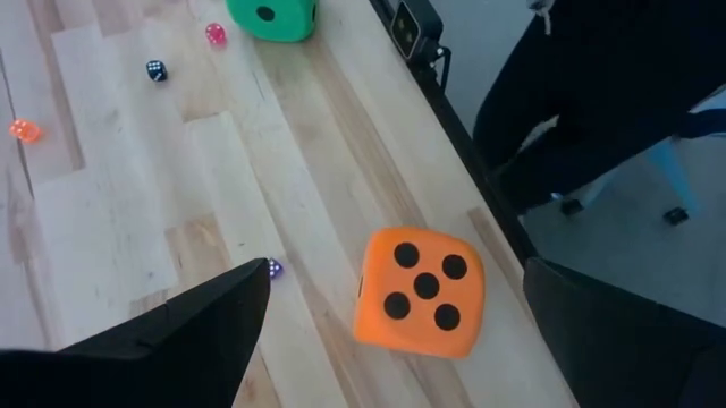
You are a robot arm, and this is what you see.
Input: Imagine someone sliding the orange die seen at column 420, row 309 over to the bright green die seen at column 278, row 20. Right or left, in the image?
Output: left
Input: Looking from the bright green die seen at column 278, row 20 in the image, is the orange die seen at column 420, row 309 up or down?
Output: down
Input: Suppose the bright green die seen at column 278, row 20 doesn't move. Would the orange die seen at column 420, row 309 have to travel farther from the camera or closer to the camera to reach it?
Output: farther
